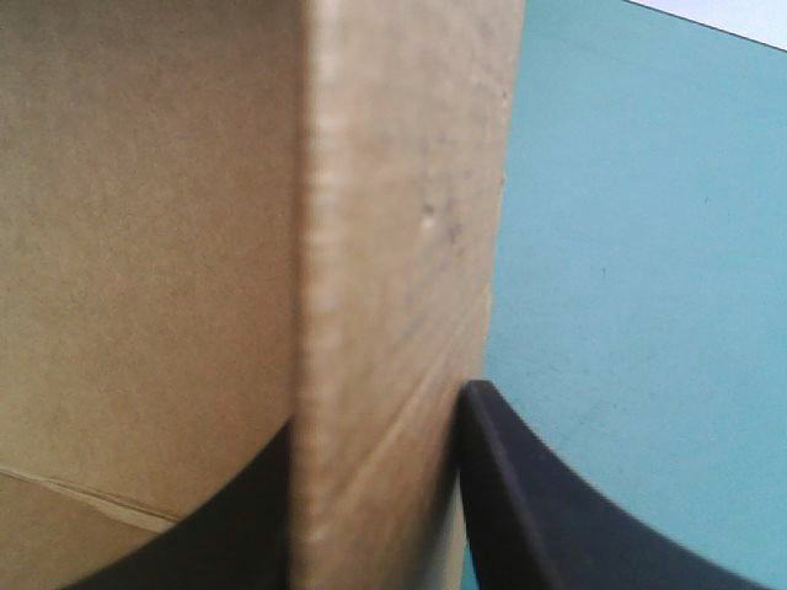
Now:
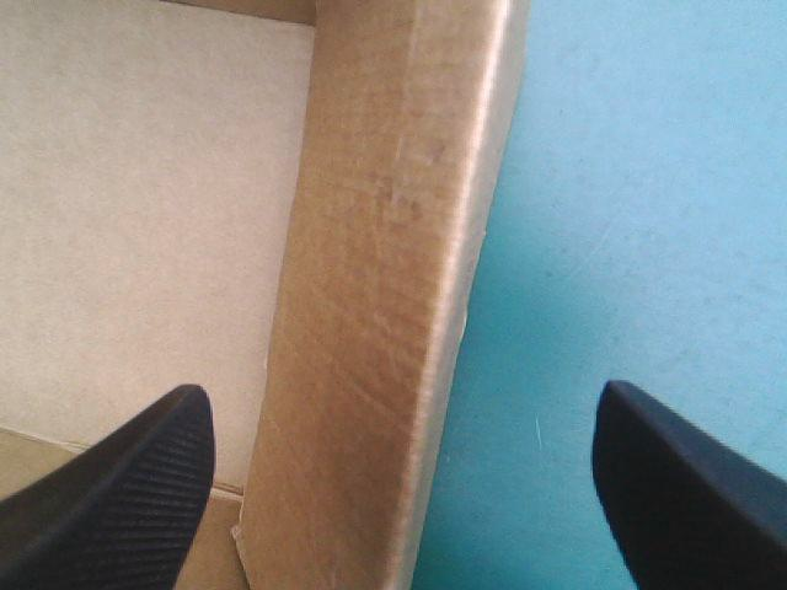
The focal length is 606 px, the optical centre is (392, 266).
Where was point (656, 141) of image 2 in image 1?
[497, 290]
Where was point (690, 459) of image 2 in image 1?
on the gripper
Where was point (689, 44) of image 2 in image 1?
[512, 248]
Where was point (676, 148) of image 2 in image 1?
[507, 294]
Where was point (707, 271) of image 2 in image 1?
[521, 356]
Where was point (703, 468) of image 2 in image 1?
on the gripper
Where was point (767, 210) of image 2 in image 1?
[549, 328]
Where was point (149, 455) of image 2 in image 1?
on the gripper
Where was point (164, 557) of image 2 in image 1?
on the gripper
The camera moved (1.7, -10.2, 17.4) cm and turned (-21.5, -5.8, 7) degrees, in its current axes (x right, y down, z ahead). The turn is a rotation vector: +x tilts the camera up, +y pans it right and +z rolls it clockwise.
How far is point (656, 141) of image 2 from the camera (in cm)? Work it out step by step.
Match in image 1: (497, 290)
Lens distortion: small
Without the rotation = (497, 290) rotated by (21.5, 5.8, -7) degrees = (558, 34)
Shift in y = 34 − 141 = -107 px
Pixels from centre = 34 − 266 = -232 px
Depth = (focal length × move down − pixels from centre × move ahead) / shift = (606 × (-10.2) − (-232) × 17.4) / (-107) = (-6181.2 − (-4036.8)) / (-107) = -2144.4 / (-107) = 20.0 cm
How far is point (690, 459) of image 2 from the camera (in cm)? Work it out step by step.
Match in image 1: it moves with the camera, so can't triangulate
Estimated depth ≈ 8.8 cm
